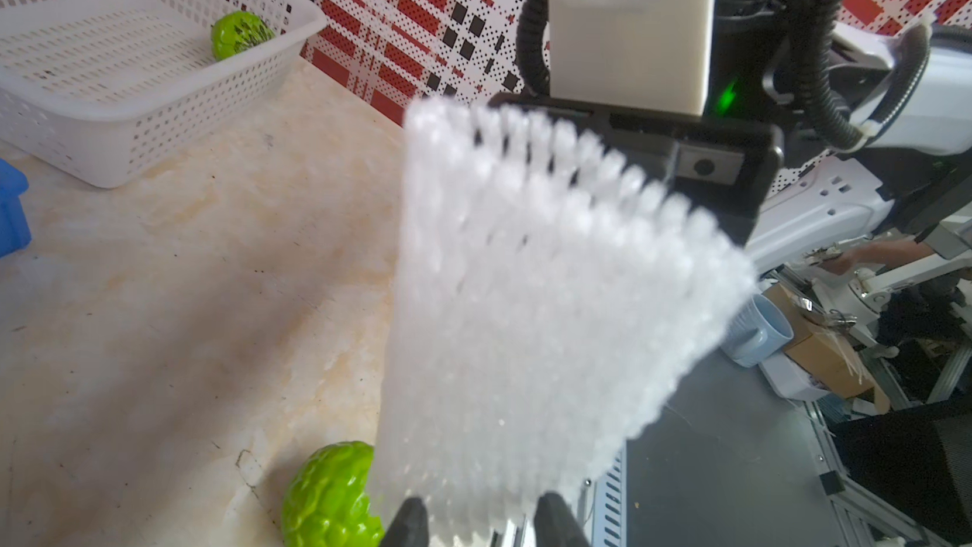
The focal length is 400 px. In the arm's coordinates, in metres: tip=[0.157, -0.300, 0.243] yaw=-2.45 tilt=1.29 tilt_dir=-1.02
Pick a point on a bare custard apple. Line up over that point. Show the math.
Bare custard apple: pixel (331, 508)
Where the gripper would land: (480, 516)
Offset right in the image ≈ -0.017 m
Offset up in the image ≈ 0.049 m
Image right, in the arm's axes = (cos(yaw), sin(yaw)) = (cos(-2.45), sin(-2.45)) = (-0.770, -0.638)
Image up, in the arm's axes = (-sin(yaw), cos(yaw)) = (0.638, -0.770)
Move = offset right * image right + offset up * image up = -0.017 * (-0.770, -0.638) + 0.049 * (0.638, -0.770) = (0.044, -0.027) m
Goal = tip + move = (0.157, -0.300) + (0.044, -0.027) = (0.201, -0.327) m
Length of the move = sqrt(0.044^2 + (-0.027)^2) = 0.052 m
Lined up before the move (within 0.02 m)? 0.052 >= 0.02, so no
